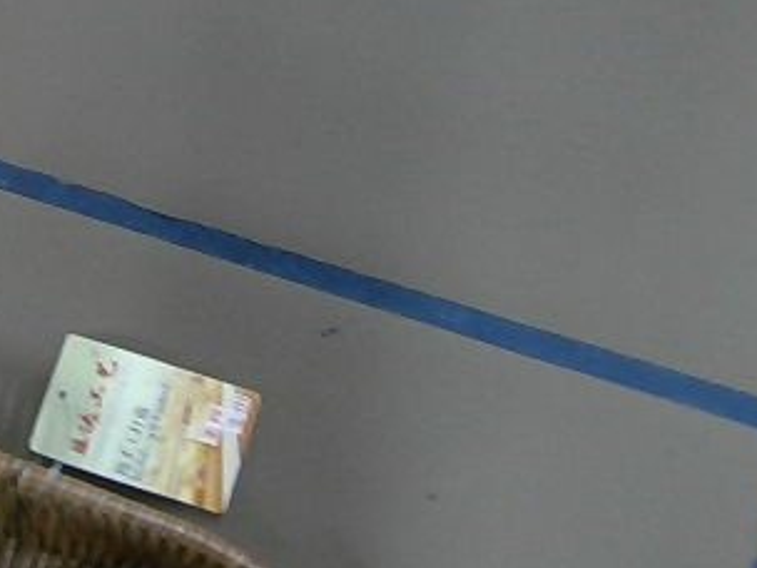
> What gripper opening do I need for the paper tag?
~41 millimetres.
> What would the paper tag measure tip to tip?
~71 millimetres.
